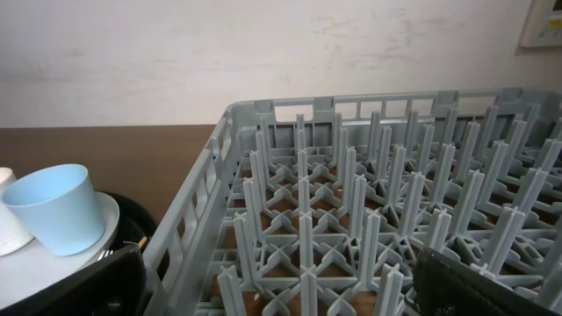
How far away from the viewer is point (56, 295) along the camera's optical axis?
0.06 m

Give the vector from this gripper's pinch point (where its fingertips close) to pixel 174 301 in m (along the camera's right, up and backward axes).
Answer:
(-0.077, -0.072, -0.115)

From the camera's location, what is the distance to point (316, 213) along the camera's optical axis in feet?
1.10

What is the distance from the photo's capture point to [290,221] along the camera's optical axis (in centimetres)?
32.8

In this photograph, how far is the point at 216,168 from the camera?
34.2cm

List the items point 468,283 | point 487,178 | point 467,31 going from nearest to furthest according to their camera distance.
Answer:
1. point 468,283
2. point 487,178
3. point 467,31

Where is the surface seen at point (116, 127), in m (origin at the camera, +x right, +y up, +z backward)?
(-0.393, 0.072, -0.688)

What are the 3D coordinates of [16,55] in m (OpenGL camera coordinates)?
(-0.587, 0.227, -0.633)

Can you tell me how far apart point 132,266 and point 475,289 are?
94mm

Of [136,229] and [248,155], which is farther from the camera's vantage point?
[248,155]

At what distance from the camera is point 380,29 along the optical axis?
1.731ft

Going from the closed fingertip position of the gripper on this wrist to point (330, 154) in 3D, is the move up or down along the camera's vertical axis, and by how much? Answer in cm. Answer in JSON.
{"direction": "up", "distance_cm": 4.0}

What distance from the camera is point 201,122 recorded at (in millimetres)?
663

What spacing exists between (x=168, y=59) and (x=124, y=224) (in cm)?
37.7

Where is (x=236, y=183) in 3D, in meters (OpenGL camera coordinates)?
(-0.060, -0.038, -0.410)

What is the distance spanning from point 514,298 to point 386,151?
35.5cm

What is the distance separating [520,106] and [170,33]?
2.071 ft

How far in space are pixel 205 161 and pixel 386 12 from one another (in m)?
0.44

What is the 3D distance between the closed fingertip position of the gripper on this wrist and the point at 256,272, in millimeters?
188

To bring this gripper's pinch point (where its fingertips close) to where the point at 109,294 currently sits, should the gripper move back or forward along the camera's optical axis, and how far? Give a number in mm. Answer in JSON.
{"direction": "back", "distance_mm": 18}

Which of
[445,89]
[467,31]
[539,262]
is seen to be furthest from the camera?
[445,89]

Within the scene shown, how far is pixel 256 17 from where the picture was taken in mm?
540

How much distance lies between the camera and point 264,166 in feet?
1.38

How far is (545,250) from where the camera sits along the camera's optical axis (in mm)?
274

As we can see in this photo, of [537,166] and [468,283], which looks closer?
[468,283]

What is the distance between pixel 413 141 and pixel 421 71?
0.21 metres

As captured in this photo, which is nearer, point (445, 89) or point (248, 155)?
point (248, 155)
